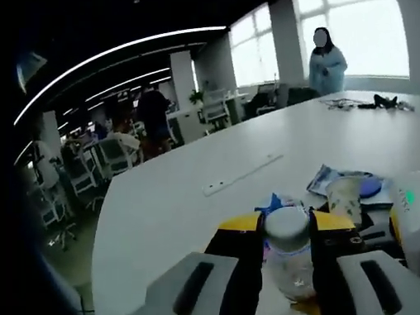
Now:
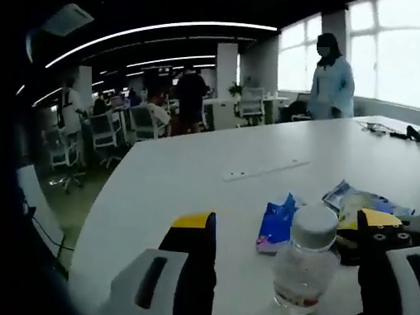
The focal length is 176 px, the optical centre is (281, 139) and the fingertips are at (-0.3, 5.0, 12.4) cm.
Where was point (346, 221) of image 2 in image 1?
[337, 209]
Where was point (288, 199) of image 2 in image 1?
[273, 200]
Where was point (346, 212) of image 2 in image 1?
[336, 199]
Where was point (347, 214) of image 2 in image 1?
[337, 201]
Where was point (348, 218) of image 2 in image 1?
[338, 206]
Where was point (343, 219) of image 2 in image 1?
[333, 207]
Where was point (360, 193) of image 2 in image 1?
[344, 175]
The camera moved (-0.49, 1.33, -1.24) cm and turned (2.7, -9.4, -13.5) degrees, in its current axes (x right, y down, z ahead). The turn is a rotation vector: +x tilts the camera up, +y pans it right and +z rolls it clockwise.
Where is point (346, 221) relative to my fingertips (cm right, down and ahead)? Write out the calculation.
Match in image 1: (337, 209)
Lens distortion: too large to triangulate
Depth ≈ 25.2 cm
Right of the camera ≈ 10.7 cm
Down from the camera ≈ 13.3 cm
From the fingertips = (right, down, depth) - fingertips = (10.7, 13.3, 25.2) - (-0.3, 5.0, 12.4) = (11.0, 8.3, 12.8) cm
Between the fingers? no
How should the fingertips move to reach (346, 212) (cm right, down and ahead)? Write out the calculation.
Match in image 1: (336, 199)
Lens distortion: too large to triangulate
Depth ≈ 26.3 cm
Right of the camera ≈ 11.0 cm
Down from the camera ≈ 12.3 cm
From the fingertips = (right, down, depth) - fingertips = (11.0, 12.3, 26.3) - (-0.3, 5.0, 12.4) = (11.3, 7.3, 13.9) cm
Between the fingers? no
